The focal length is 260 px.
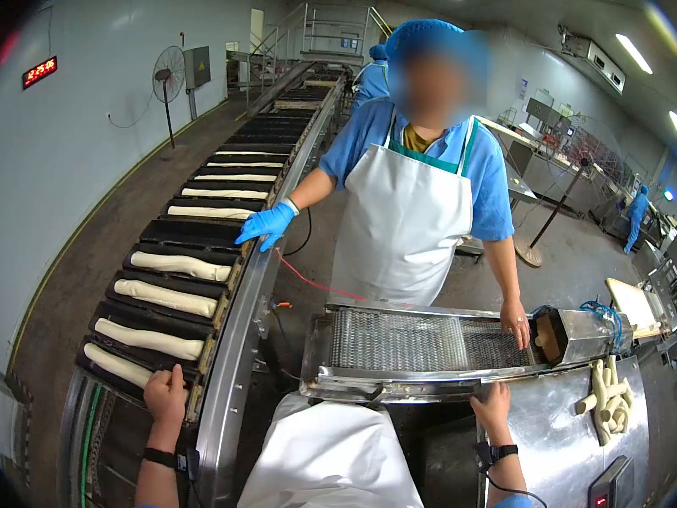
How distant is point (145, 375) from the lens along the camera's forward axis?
394mm

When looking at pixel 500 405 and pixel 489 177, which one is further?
pixel 489 177

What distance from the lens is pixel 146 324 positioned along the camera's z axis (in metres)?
0.47

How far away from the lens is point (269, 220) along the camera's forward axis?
68.8cm

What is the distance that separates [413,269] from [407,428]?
1.01 metres

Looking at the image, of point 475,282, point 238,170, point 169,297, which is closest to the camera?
point 169,297

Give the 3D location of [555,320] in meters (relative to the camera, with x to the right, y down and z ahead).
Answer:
(0.693, 0.202, 0.593)

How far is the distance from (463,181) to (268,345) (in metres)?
0.99

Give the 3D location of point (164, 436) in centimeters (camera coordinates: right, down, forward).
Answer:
(-29.5, 30.1, 28.1)

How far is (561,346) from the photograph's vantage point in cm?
54.0

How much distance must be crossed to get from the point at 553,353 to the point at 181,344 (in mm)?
1031

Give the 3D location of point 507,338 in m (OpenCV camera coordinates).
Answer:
(0.531, 0.259, 0.663)

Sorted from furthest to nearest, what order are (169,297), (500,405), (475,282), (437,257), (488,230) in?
(475,282) > (437,257) > (488,230) > (169,297) > (500,405)

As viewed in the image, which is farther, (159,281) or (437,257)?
(437,257)

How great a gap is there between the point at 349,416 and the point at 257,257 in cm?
50.5

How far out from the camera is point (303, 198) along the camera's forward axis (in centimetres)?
74.5

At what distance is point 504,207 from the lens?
57.4cm

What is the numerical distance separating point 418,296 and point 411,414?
0.83m

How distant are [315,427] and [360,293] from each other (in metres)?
0.46

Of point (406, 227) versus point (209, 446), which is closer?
point (209, 446)

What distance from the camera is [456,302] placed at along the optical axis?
180.8 centimetres

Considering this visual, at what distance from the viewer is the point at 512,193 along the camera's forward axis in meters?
1.48

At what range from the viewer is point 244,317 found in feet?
1.93
